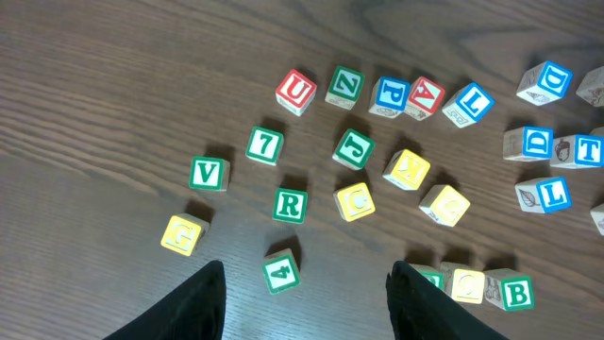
Gripper needs to go left or right to reach the blue-faced cube seen at [545, 79]?

right

What's the distance to the blue-faced cube seen at [545, 79] from the camera position (cm)? Just the number.

30.6

The green picture cube seen at [288, 209]: how far in front of the fingers, along the direction the hand points (cm)? Just the number.

17.3

In this camera frame, is the blue-faced cube seen at [545, 79] above or below where the gripper is pointing, i.e. should it move up or down?

up

how much further forward from the fingertips to the yellow cube seen at [353, 196]
(in cm) Just the number.

18.0

